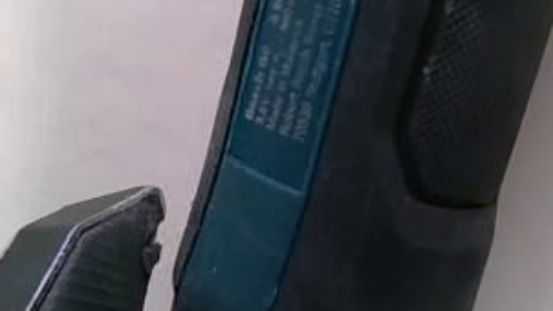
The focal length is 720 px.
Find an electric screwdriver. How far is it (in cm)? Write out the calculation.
Pixel: (401, 94)
Edges: (223, 93), (502, 176)
Size in the image = sqrt((502 - 223)^2 + (176 - 93)^2) = 291 px
Physical size: about 3.4 cm
Distance from the camera = focal length * physical size / size in the image = 720 * 3.4 / 291 = 8.4 cm
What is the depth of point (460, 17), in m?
0.077
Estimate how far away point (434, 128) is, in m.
0.080
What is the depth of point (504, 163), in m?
0.087
